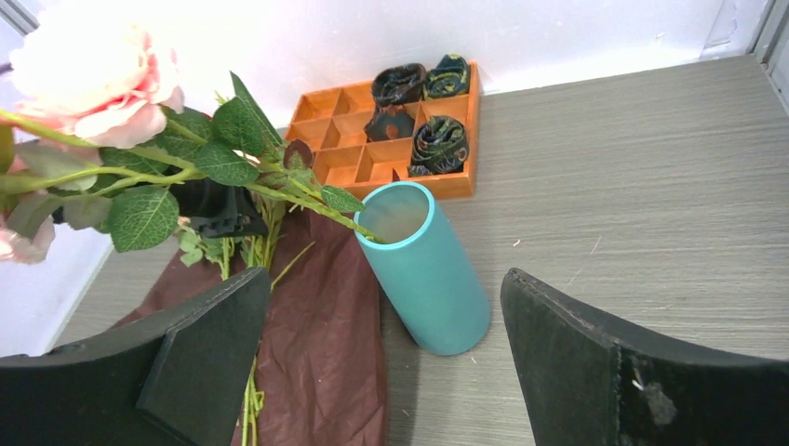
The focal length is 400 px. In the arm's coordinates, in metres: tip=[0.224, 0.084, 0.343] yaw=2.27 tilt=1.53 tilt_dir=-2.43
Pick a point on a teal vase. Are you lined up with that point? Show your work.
Teal vase: at (422, 268)
Spot straight below the gripper: (491, 437)
Offset right in the image: about -0.017 m
Offset up in the image: about 0.096 m
Image right, in the arm's axes = (cos(yaw), sin(yaw)) = (cos(2.27), sin(2.27)) = (-0.644, 0.765)
Image up, in the arm's axes = (-sin(yaw), cos(yaw)) = (-0.765, -0.644)
Move = offset right * image right + offset up * image up = -0.017 * (-0.644, 0.765) + 0.096 * (-0.765, -0.644) = (-0.062, -0.075) m
New position = tip + move = (0.224, 0.084) + (-0.062, -0.075) = (0.162, 0.009) m
Distance to move = sqrt((-0.062)^2 + (-0.075)^2) = 0.097 m
Lined up (within 0.02 m)? 0.097 >= 0.02, so no
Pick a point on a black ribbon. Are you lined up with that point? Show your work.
Black ribbon: at (439, 155)
Spot straight below the gripper: (491, 437)
Offset right in the image: about -0.008 m
Offset up in the image: about 0.336 m
Image right, in the arm's axes = (cos(yaw), sin(yaw)) = (cos(2.27), sin(2.27)) = (-0.644, 0.765)
Image up, in the arm's axes = (-sin(yaw), cos(yaw)) = (-0.765, -0.644)
Move = offset right * image right + offset up * image up = -0.008 * (-0.644, 0.765) + 0.336 * (-0.765, -0.644) = (-0.252, -0.223) m
New position = tip + move = (0.224, 0.084) + (-0.252, -0.223) = (-0.028, -0.139) m
Distance to move = sqrt((-0.252)^2 + (-0.223)^2) = 0.337 m
Lined up (within 0.02 m)? 0.337 >= 0.02, so no
